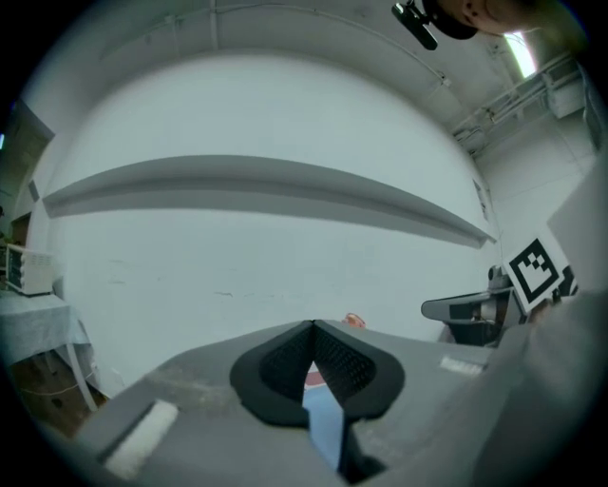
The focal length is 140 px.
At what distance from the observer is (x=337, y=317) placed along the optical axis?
23.14 inches

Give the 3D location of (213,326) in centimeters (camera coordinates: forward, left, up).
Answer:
(46.2, 36.9, -31.9)

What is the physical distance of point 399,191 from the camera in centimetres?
61.6

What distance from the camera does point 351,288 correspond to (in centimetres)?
62.8

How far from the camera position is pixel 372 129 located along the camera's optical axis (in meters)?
0.633

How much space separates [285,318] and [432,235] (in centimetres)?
112.1

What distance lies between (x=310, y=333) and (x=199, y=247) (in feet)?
1.966

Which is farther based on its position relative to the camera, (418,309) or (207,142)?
(418,309)

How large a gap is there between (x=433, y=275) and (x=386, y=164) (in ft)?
2.634

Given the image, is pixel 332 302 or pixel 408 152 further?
pixel 408 152

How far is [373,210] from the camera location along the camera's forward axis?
0.735 m

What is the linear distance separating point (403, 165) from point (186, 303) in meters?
1.231

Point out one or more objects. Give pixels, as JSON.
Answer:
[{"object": "blue plate", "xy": [323, 422]}]

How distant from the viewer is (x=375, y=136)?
0.626 meters

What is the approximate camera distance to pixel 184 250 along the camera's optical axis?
48.4 centimetres

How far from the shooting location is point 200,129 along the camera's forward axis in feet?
1.349

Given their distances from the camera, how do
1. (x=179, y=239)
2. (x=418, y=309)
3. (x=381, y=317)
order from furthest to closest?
(x=418, y=309) → (x=381, y=317) → (x=179, y=239)

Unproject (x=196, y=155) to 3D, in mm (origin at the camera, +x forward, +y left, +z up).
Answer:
(398, 409, 335)
